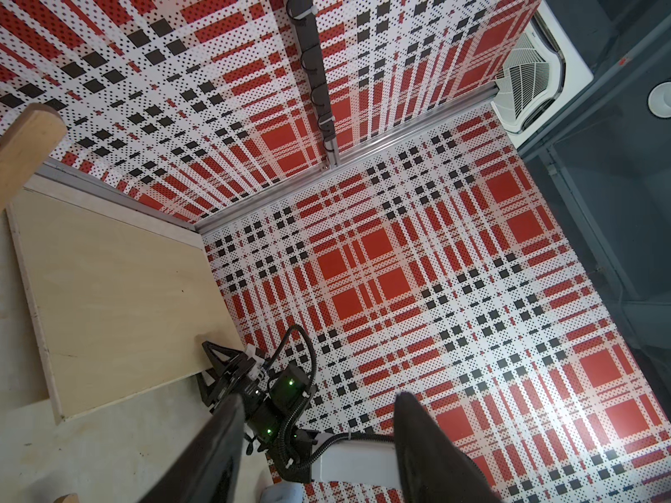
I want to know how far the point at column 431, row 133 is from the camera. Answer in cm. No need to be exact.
About 85 cm.
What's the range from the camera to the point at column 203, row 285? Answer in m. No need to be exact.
Close to 0.73 m.
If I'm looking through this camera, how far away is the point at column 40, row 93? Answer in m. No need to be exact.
Roughly 0.37 m.
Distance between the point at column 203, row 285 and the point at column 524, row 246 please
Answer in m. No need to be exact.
Roughly 0.85 m in a straight line.
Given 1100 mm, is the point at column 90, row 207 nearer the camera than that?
Yes
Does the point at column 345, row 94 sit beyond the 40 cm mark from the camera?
Yes
